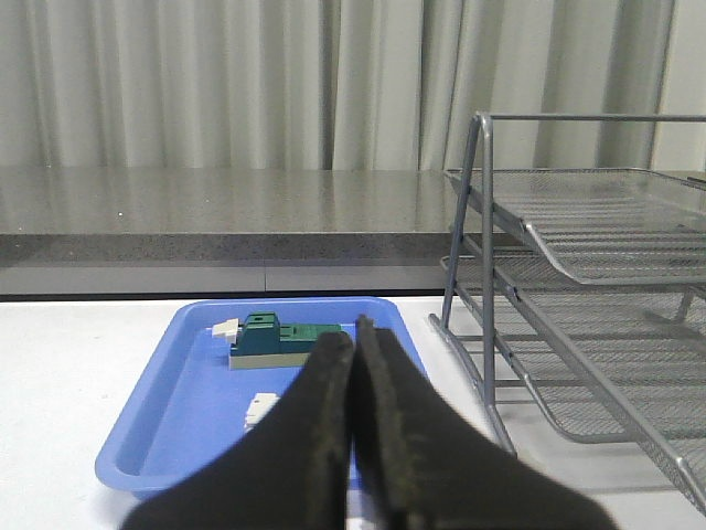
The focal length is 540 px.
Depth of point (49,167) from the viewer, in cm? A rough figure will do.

121 cm

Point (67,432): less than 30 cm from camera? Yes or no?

no

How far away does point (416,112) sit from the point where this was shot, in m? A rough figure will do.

1.24 m

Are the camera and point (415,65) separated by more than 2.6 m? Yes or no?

no

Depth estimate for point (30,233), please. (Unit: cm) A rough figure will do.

71 cm

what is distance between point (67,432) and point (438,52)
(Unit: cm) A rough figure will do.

107 cm

